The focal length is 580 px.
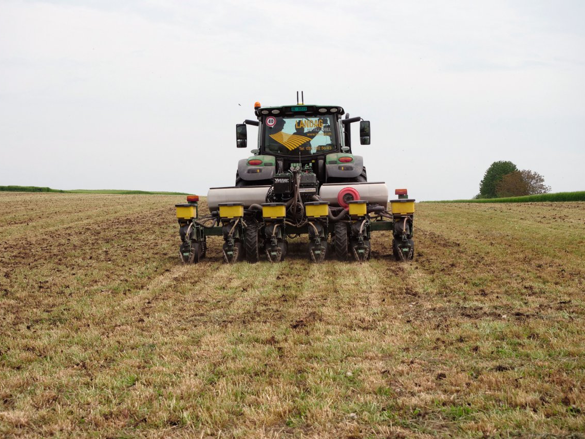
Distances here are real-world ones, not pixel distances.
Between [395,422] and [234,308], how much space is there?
12.8 feet

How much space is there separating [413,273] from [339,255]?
1909mm

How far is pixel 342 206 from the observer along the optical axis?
11.6 metres

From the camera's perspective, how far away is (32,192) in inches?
1747

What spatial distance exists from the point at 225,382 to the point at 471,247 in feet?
32.4

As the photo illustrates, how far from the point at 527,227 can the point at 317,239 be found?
9.00 meters

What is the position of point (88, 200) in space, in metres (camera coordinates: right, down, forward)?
(-11.18, -1.03, 31.98)

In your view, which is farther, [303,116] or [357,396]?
[303,116]

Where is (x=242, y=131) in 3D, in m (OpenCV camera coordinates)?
(-1.09, -1.94, 12.82)

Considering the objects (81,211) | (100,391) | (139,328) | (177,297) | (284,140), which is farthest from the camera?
(81,211)

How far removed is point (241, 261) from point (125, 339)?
5.61m

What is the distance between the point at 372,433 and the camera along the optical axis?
3602 millimetres

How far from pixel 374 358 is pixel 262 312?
2335 millimetres

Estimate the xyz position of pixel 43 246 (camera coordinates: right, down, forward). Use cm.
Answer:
(-637, 69, 1499)

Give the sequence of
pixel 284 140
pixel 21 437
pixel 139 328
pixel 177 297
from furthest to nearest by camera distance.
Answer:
pixel 284 140 → pixel 177 297 → pixel 139 328 → pixel 21 437

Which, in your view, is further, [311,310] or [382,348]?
[311,310]

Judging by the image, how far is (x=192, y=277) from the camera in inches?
392

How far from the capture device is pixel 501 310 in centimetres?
688

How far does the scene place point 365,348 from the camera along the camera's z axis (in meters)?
5.38

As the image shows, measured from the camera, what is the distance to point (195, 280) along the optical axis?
9590 millimetres

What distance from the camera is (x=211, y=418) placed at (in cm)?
387

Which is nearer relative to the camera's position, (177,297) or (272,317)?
(272,317)

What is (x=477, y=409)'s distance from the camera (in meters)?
3.90
